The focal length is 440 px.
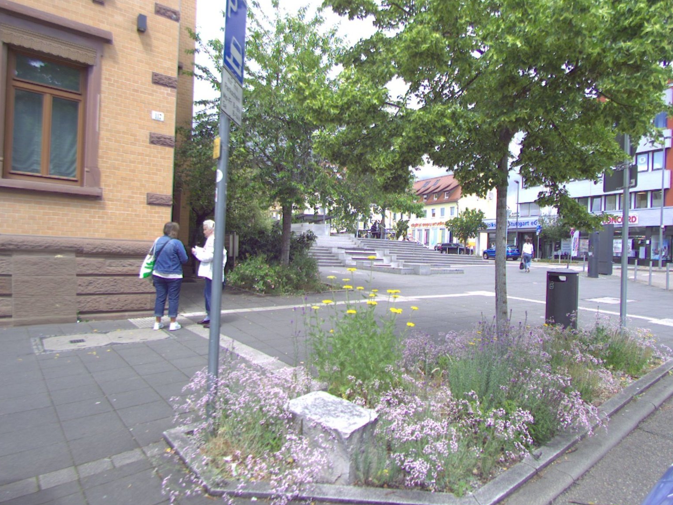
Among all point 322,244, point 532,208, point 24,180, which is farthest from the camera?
point 532,208

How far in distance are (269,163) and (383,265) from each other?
13760 mm

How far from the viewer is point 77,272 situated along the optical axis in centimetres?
722

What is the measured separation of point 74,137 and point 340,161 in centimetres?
552

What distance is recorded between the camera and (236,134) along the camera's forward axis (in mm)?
3160

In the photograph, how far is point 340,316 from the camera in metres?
8.03

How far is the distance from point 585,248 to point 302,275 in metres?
41.6

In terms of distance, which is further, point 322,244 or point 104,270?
point 322,244

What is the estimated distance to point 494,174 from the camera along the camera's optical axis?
4278 mm

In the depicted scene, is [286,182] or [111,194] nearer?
[111,194]

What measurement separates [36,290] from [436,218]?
6584 cm

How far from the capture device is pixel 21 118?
7.05 metres

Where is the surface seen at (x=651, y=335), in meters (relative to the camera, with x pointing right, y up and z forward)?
(5.12, -1.30, 7.10)

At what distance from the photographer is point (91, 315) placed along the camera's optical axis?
727 centimetres

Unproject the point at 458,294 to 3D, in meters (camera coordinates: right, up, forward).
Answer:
(3.24, -1.09, 11.60)

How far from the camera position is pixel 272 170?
10016 millimetres

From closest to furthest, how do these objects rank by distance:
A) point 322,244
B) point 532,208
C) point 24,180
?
point 24,180, point 322,244, point 532,208

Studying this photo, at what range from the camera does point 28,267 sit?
23.2 feet

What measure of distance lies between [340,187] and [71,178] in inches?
223

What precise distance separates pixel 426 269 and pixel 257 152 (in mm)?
9302

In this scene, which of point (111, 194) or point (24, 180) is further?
point (111, 194)

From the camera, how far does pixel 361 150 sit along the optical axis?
14.6 feet

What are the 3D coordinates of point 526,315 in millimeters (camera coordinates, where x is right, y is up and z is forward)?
(3830, -1211, 8778)
